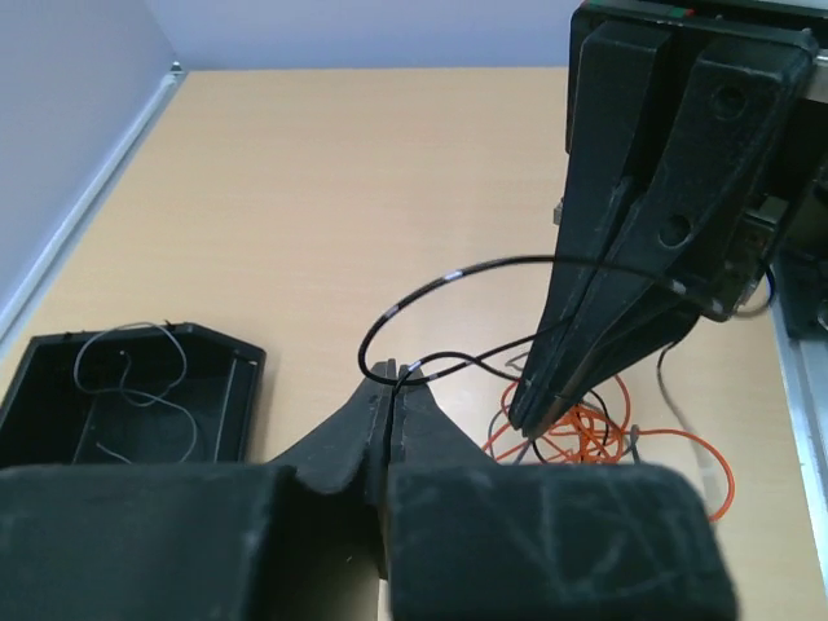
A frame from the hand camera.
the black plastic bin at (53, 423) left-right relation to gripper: Left.
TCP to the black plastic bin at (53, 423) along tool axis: 4 in.
